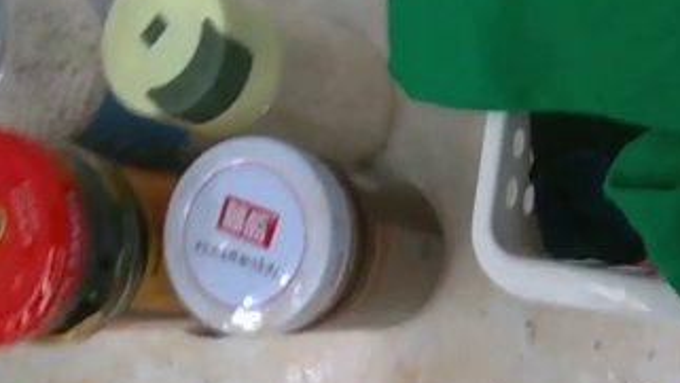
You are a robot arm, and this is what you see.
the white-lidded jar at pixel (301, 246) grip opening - 5 cm
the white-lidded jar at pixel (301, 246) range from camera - 27 cm
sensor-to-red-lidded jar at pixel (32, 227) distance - 26 cm
